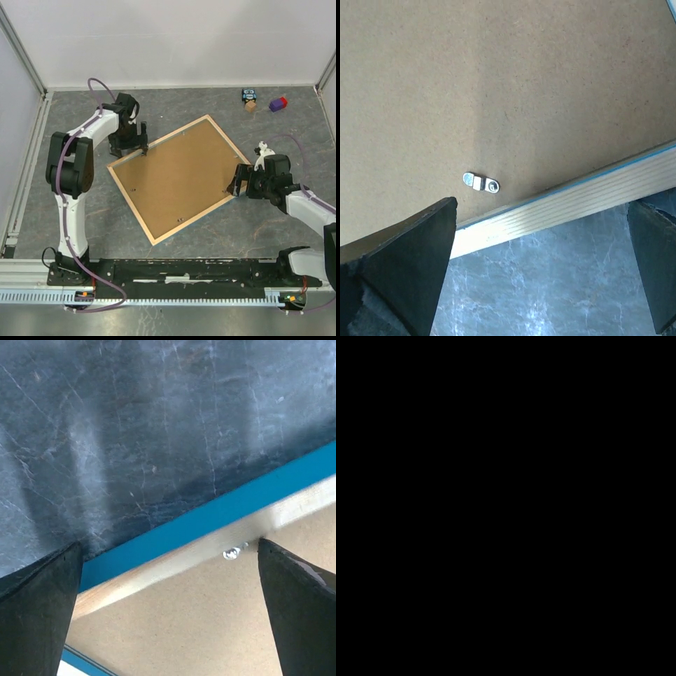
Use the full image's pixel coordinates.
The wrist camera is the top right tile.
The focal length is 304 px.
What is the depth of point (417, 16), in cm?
17.4
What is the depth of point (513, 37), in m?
0.155
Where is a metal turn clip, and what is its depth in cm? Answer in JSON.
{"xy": [481, 182], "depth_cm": 17.7}
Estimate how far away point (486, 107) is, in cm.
17.1
